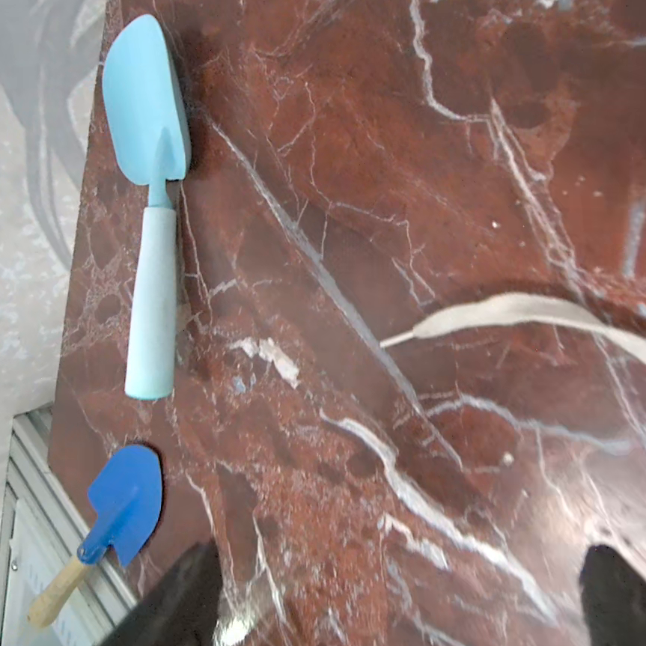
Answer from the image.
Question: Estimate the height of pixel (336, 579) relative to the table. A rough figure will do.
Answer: 0 centimetres

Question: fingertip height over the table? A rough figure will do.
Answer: 11 centimetres

